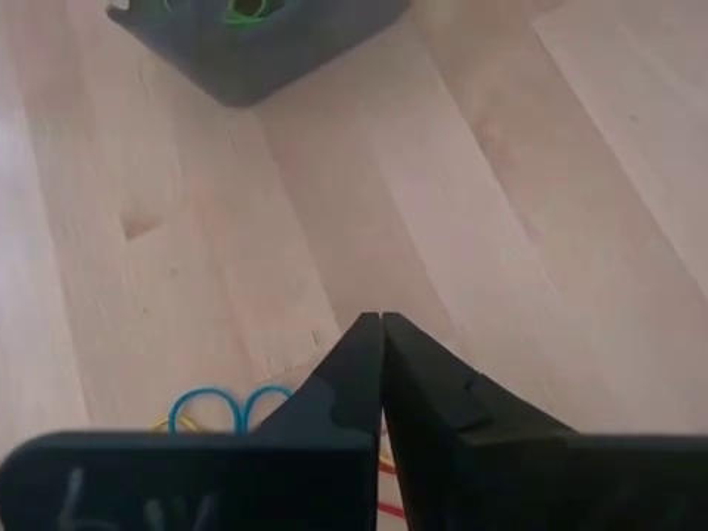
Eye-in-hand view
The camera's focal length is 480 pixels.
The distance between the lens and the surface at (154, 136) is 267 millimetres.
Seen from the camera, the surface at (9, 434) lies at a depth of 247 millimetres.
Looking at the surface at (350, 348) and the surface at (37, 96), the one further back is the surface at (37, 96).
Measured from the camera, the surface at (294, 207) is 239 millimetres away.
